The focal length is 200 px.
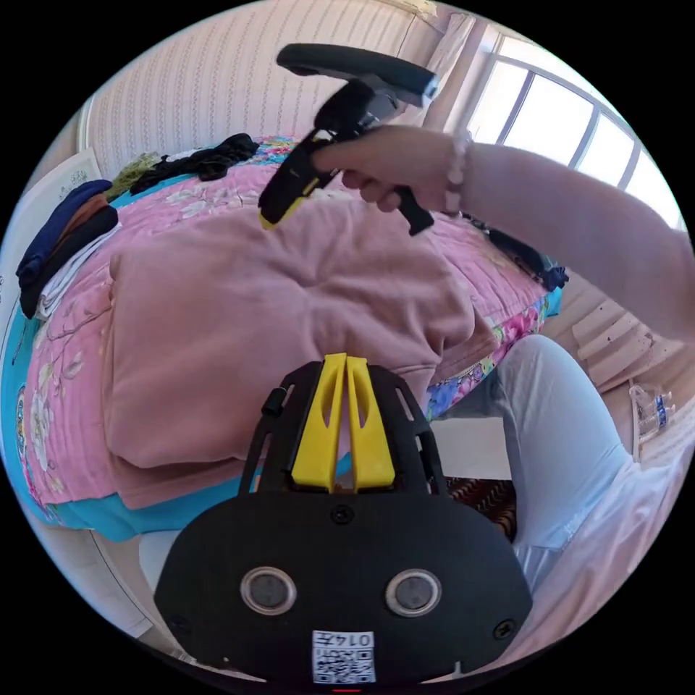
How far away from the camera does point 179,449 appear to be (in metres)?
0.128

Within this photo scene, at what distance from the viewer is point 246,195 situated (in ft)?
1.138

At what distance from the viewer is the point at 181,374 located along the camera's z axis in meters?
0.143

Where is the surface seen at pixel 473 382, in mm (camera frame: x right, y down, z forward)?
(221, 50, 327)

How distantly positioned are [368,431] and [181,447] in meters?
0.171

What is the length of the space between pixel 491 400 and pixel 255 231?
0.569m

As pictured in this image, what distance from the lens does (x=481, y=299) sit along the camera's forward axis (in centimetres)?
32.4

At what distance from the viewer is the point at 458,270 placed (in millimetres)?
345

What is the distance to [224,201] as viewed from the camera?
319 millimetres

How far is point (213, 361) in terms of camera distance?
0.510 feet

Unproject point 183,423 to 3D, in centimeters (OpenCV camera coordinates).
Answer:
(-14.4, 5.9, 13.5)

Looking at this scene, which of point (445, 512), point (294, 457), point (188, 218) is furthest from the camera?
point (188, 218)

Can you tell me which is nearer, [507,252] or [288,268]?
[288,268]

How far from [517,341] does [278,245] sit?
1.645 feet

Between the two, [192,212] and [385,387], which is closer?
[385,387]

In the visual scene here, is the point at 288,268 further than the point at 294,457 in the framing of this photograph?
Yes

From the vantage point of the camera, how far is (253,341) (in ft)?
0.565

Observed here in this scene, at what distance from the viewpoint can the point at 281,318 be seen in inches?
7.46

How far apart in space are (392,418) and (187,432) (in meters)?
0.170

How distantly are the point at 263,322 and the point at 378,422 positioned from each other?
152 millimetres

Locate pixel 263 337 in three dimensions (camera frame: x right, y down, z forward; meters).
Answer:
(-0.079, -0.016, 0.177)

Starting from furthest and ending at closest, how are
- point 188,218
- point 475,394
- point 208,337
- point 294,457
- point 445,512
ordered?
point 475,394 > point 188,218 > point 208,337 > point 294,457 > point 445,512

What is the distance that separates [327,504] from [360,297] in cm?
20.3
